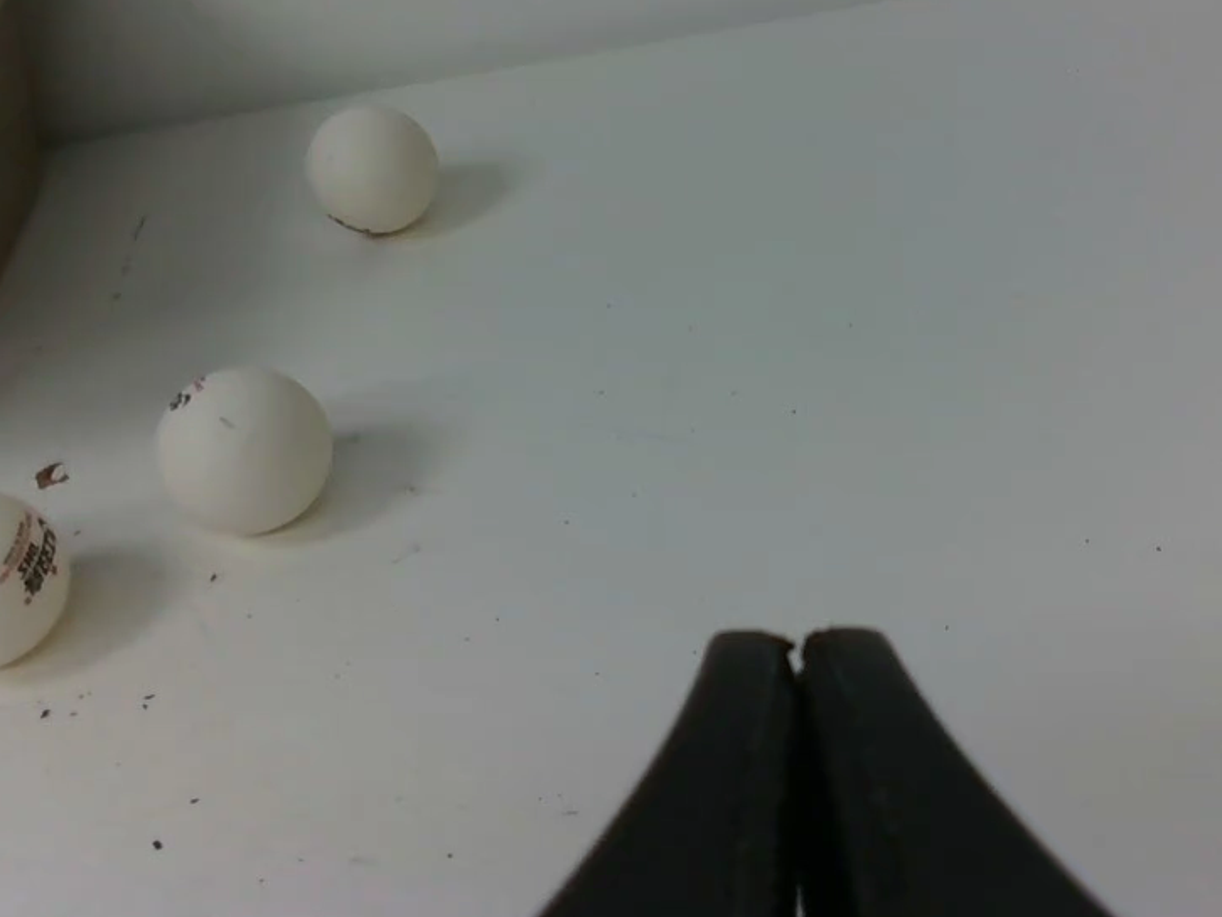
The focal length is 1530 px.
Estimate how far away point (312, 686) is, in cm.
33.3
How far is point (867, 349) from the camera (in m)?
0.405
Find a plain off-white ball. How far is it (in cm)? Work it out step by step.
Location: (373, 155)
Edge pixels: (308, 147), (433, 189)
Apparent size = sqrt((433 - 308)^2 + (189 - 147)^2) = 132 px
True size: about 3.9 cm
Depth = focal length * true size / apparent size = 1530 * 3.9 / 132 = 45.2 cm
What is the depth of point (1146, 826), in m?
0.280
